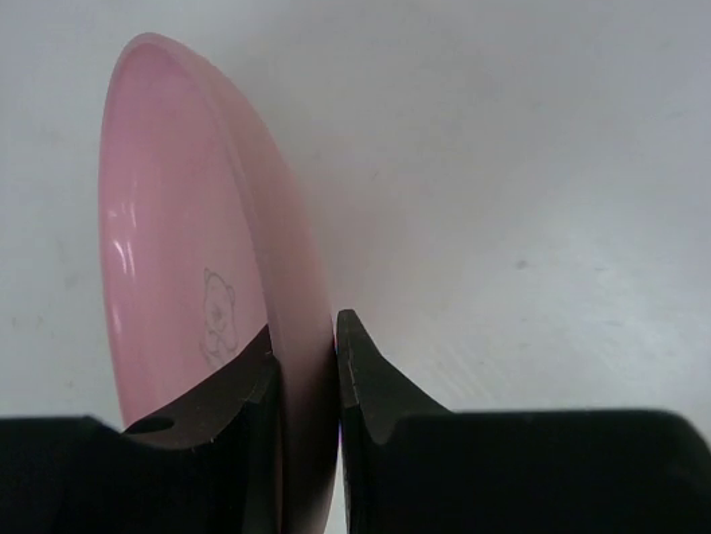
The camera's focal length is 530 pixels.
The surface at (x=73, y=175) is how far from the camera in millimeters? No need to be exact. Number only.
313

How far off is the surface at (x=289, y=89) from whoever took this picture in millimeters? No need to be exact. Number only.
284

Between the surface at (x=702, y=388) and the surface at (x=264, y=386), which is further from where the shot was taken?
surface at (x=702, y=388)

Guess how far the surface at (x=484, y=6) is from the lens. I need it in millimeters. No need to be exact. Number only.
263

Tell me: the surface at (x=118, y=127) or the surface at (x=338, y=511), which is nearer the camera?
surface at (x=118, y=127)

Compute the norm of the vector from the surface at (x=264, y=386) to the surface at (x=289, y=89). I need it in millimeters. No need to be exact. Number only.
227

